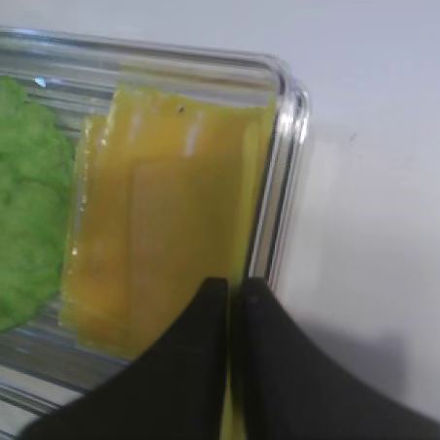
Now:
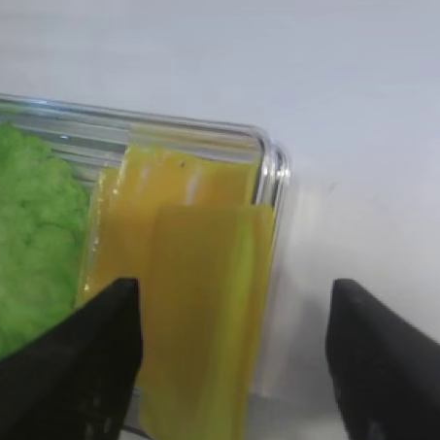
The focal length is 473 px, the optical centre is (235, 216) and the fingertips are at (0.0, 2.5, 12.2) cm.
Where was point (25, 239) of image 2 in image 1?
[4, 197]
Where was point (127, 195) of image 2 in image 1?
[118, 146]
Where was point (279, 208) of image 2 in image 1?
[296, 160]
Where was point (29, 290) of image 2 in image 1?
[11, 255]
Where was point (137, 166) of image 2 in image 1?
[128, 112]
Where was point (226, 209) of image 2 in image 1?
[230, 163]
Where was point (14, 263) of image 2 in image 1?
out of view
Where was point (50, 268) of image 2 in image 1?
[34, 230]
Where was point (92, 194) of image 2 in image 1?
[78, 146]
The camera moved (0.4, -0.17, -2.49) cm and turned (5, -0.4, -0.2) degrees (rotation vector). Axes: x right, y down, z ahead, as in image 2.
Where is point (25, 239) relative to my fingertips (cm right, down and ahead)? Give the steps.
In image 1: (4, 197)
Lens distortion: small
Without the rotation = (4, 197) rotated by (-5, 0.4, 0.2) degrees = (8, 237)
Disparity in x = 8 - 25 = -17 px
Pixels from centre = 8 - 235 = -227 px
Depth = (focal length × move right - pixels from centre × move ahead) / disparity = (473 × 0.4 - (-227) × (-2.49)) / (-17) = (189.2 - 565.23) / (-17) = -376.03 / (-17) = 22.1 cm
Right of the camera = (x - centre x) × depth / focal length = (25 - 235) × 22.1 / 473 = -9.8 cm
Down from the camera = (y - centre y) × depth / focal length = (239 - 216) × 22.1 / 473 = 1.1 cm
From the fingertips = (right, down, depth) - fingertips = (-9.8, 1.1, 22.1) - (0.0, 2.5, 12.2) = (-9.8, -1.4, 9.9) cm
Between the fingers? no
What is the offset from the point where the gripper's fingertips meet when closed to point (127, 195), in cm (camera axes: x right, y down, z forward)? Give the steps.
In image 1: (118, 146)
Lens distortion: small
Without the rotation = (118, 146) rotated by (-5, 0.4, 0.2) degrees = (123, 187)
Disparity in y = 187 - 195 = -8 px, too small to triangulate
Depth by eye ≈ 20.0 cm
Right of the camera = (x - centre x) × depth / focal length = (127 - 235) × 20.0 / 473 = -4.6 cm
Down from the camera = (y - centre y) × depth / focal length = (195 - 216) × 20.0 / 473 = -0.9 cm
From the fingertips = (right, down, depth) - fingertips = (-4.6, -0.9, 20.0) - (0.0, 2.5, 12.2) = (-4.6, -3.4, 7.8) cm
Between the fingers? no
